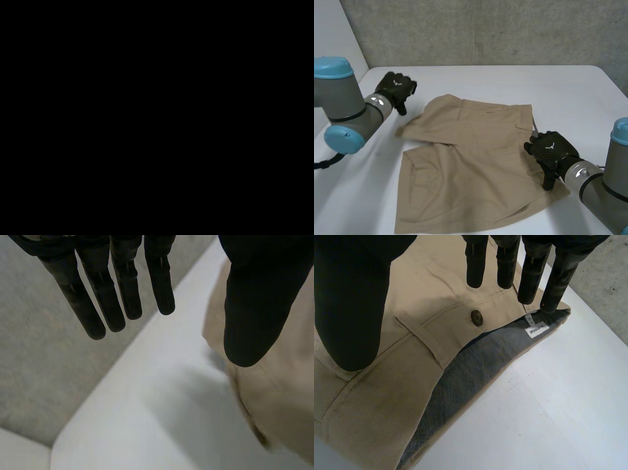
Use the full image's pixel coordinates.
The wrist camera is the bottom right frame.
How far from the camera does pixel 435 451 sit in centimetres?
13.0

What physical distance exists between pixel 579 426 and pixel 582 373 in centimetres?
11.1

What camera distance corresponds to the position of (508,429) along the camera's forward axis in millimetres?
170

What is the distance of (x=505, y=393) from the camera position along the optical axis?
19.3 cm

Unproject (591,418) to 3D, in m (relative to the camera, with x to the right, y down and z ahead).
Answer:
(0.159, 0.089, 0.249)

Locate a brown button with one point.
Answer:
(476, 317)

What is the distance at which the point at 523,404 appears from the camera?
0.197 metres

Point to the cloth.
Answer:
(412,362)

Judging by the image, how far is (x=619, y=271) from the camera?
554 millimetres

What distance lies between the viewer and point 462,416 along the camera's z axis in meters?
0.155

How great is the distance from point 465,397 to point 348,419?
3.42 inches

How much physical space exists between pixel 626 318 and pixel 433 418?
26.40 inches

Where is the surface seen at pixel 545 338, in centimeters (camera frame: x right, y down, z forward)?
(12.2, -2.0, 30.8)

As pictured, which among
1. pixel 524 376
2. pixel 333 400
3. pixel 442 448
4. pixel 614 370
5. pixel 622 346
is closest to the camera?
pixel 333 400

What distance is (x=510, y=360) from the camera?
0.222 metres

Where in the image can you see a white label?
(536, 329)

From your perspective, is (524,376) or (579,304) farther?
(579,304)

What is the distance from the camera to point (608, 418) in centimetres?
27.5

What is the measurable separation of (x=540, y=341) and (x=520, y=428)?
154 mm
